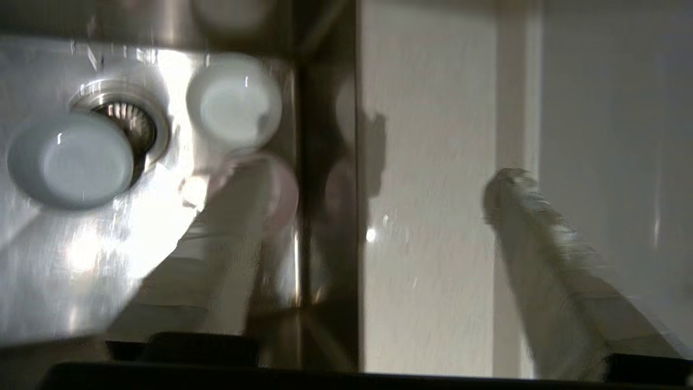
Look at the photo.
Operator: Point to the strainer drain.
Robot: (127, 122)
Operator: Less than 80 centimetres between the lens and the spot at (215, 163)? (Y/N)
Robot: Y.
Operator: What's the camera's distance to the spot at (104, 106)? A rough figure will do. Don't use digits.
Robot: Forty-five centimetres.
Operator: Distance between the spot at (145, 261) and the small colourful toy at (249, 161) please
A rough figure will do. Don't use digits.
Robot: Not in the image.
